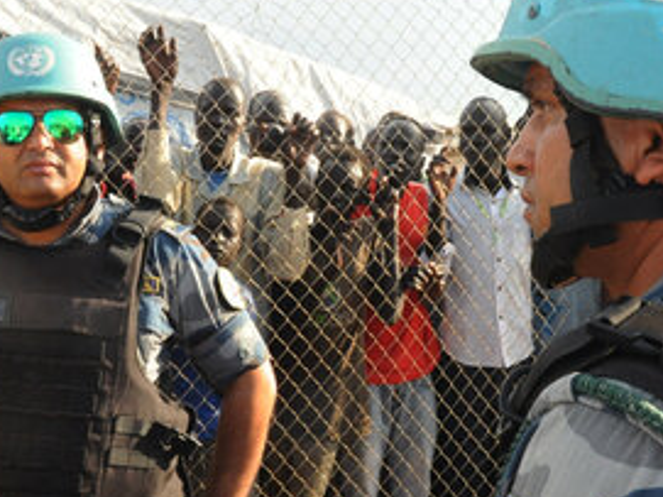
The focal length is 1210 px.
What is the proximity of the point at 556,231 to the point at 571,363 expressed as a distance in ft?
0.67

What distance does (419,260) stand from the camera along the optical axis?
5029 mm

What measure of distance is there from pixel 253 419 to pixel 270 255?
2.06 metres

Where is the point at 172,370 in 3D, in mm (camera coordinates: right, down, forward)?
(-382, 295, 2947)

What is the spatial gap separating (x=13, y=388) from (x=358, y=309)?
93.8 inches

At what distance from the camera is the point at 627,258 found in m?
1.24

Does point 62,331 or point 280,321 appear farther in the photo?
point 280,321

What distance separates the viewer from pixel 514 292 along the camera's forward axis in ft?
16.9

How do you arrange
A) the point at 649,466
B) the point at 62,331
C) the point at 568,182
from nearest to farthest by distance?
the point at 649,466 < the point at 568,182 < the point at 62,331

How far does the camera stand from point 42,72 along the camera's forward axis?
9.35 ft

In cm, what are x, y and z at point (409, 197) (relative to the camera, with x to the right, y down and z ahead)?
(34, -22, 520)

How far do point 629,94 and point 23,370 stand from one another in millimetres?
1837

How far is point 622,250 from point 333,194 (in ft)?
12.2

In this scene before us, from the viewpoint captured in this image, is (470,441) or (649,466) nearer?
(649,466)

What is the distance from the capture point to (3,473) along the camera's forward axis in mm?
2621

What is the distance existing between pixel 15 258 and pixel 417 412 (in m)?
2.63

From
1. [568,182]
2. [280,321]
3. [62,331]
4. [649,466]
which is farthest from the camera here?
[280,321]

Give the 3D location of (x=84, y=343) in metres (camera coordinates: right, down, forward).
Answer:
(-0.53, 0.21, 2.66)

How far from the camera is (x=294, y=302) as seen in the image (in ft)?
16.0

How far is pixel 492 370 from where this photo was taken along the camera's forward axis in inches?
201

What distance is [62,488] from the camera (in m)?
2.60

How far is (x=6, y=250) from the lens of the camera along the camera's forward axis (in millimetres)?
2723
